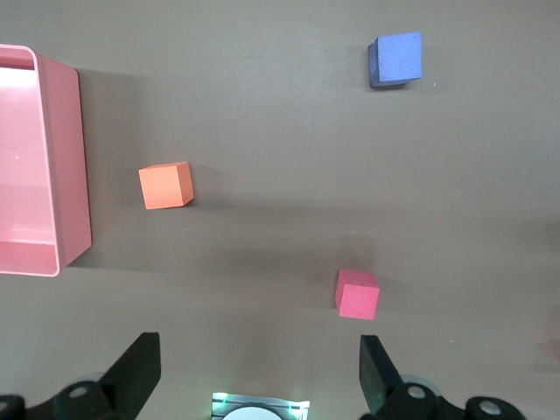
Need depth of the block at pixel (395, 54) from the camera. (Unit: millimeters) 459 mm
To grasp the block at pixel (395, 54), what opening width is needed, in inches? 2.8 in
